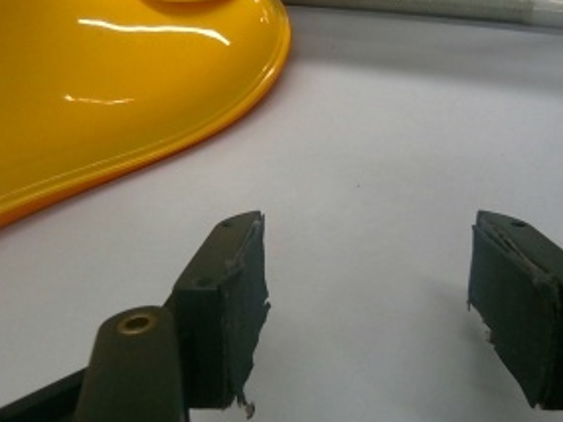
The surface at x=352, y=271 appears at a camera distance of 13.1 cm.
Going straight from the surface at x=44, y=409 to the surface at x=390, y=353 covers 8.0 cm.
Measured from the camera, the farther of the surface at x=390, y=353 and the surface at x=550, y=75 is the surface at x=550, y=75.
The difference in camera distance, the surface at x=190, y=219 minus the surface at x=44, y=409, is 9.6 cm.
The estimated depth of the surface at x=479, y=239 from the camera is 8.7 cm.
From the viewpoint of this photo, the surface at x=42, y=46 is 21.2 cm away.
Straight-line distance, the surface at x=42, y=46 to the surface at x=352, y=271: 18.1 cm.
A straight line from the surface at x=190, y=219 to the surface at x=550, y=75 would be 14.8 cm long.
